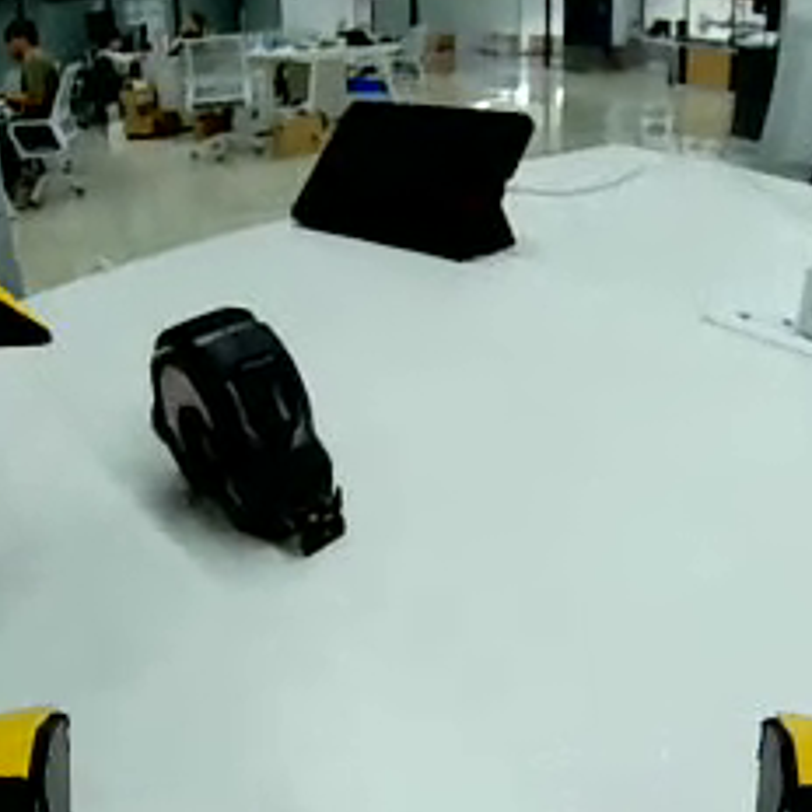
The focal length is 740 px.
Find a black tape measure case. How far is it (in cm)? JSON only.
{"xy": [232, 411], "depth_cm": 29.2}
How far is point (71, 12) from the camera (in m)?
5.101
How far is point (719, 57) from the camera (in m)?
4.989
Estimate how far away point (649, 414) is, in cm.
39.8
